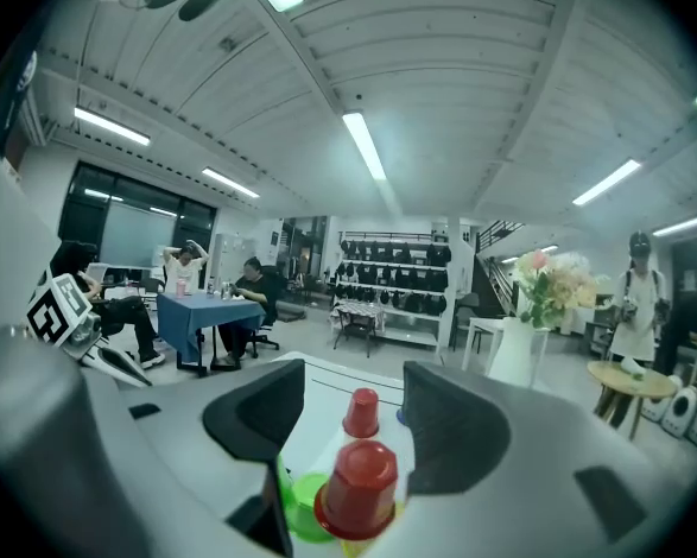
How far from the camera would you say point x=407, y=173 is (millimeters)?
2598 mm
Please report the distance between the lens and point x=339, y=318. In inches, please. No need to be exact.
115 in
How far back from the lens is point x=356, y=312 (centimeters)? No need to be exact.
247 cm
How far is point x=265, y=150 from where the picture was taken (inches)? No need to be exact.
90 in
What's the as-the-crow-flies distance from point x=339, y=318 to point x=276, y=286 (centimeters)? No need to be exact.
116 cm
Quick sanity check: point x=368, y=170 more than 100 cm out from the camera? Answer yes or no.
yes
